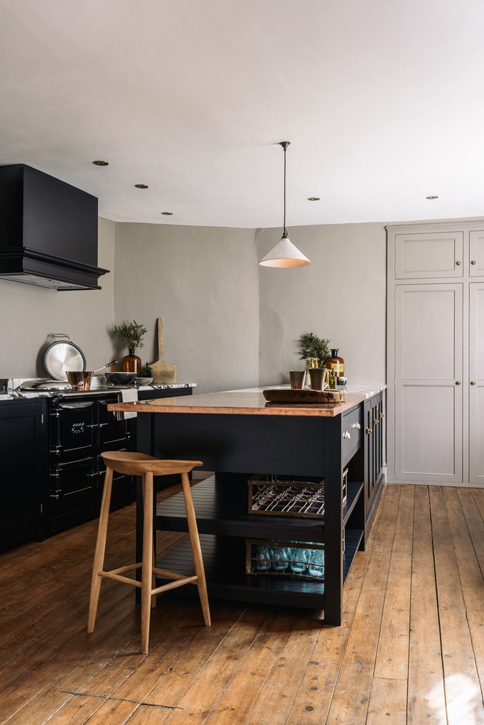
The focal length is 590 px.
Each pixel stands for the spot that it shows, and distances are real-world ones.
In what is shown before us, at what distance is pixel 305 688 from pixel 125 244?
4.90 meters

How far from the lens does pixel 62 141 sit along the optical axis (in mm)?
3531

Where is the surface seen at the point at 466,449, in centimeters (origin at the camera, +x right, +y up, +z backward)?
(207, -80, -540)

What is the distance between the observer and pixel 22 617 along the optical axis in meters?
2.53

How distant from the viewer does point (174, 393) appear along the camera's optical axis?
5348 mm

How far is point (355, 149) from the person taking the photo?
3.70 m

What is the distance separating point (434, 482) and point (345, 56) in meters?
4.04

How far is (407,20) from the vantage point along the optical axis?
2.29 m

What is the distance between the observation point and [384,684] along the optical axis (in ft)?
6.49

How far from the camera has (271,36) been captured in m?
2.41

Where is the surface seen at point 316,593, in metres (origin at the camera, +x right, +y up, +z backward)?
(0.31, -0.98, -2.48)

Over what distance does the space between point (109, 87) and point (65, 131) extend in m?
0.66

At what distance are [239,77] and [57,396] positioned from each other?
2202 millimetres

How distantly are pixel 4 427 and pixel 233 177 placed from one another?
2349mm

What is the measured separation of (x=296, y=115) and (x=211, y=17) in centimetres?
99

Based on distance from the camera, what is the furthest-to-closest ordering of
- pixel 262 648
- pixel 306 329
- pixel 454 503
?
pixel 306 329, pixel 454 503, pixel 262 648

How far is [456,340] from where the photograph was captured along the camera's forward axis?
214 inches

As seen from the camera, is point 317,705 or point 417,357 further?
point 417,357

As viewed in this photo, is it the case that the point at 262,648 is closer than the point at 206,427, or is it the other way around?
the point at 262,648

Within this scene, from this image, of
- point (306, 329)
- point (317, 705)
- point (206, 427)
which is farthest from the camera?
point (306, 329)

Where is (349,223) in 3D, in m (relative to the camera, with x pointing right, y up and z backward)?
(1.04, 1.34, -5.70)

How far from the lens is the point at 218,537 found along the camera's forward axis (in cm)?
314

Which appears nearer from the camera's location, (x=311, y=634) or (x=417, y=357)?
(x=311, y=634)
